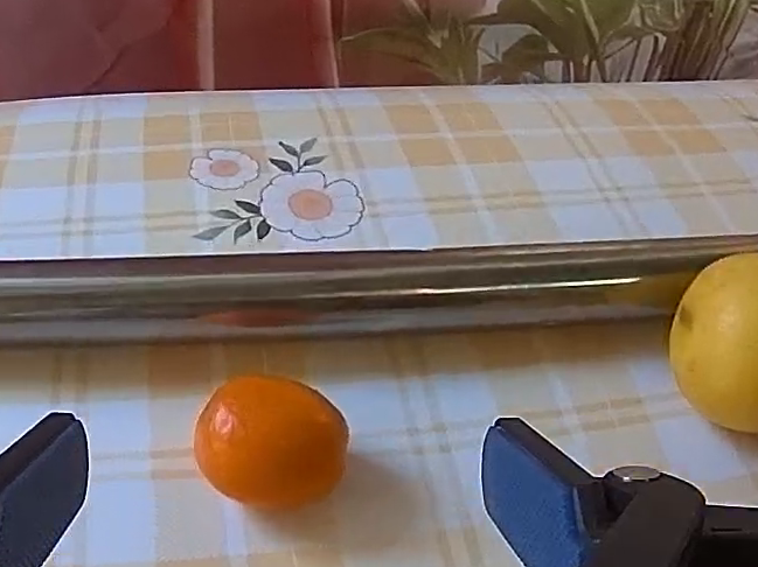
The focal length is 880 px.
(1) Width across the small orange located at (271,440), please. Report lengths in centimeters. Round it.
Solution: ~4cm
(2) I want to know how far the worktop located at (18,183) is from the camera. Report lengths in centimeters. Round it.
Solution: ~33cm
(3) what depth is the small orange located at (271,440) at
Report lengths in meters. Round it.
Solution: ~0.22m
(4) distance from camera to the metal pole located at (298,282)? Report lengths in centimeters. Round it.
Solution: ~26cm
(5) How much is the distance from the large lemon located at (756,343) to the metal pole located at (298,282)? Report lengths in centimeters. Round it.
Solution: ~14cm
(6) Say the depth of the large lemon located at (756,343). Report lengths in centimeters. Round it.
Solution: ~22cm
